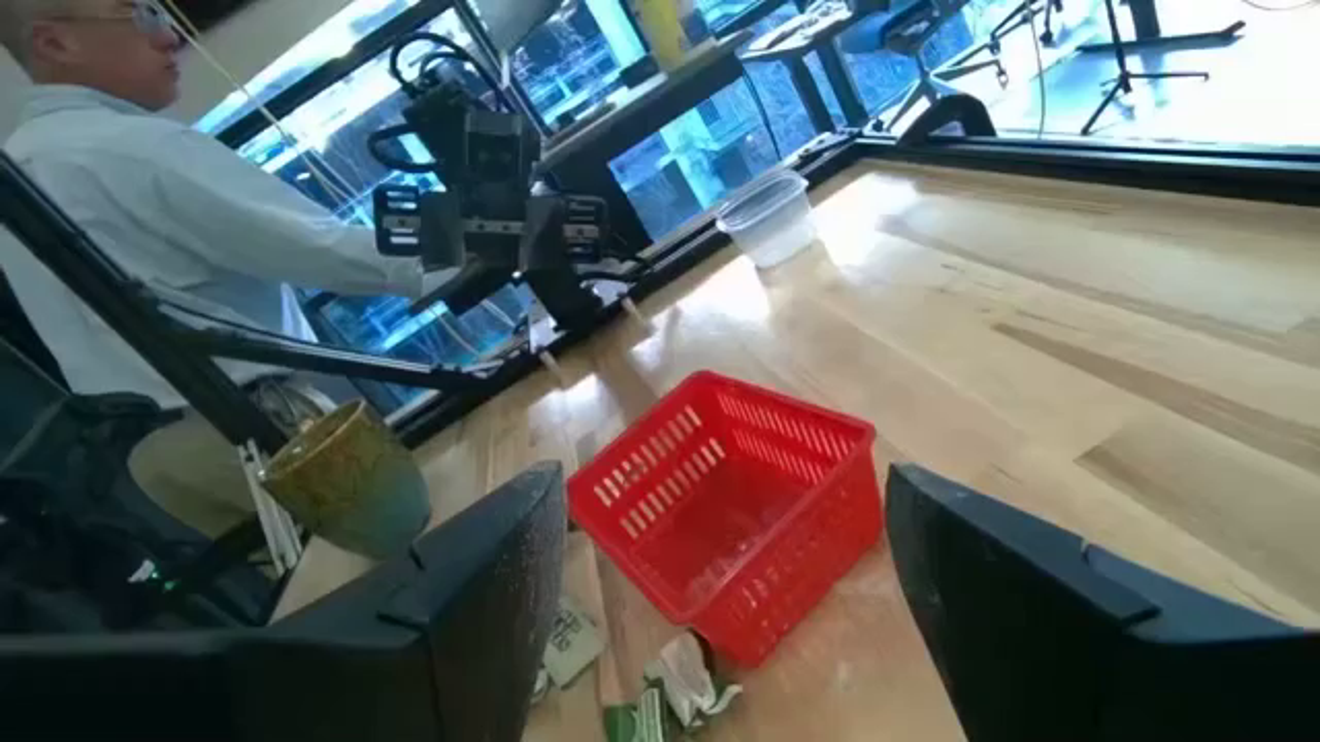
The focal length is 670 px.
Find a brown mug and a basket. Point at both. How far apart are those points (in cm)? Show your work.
Brown mug: pixel (341, 477), depth ≈ 51.4 cm
Basket: pixel (727, 501), depth ≈ 37.5 cm
Gap in the image plane ≈ 28.6 cm
Depth gap = 51.4 - 37.5 = 13.9 cm
Straight-line distance = √(gap in the image plane² + depth gap²) = √(28.6² + 13.9²) = 31.8 cm
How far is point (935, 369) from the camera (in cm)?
37.9
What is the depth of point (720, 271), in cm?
69.0
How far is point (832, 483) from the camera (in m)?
0.27
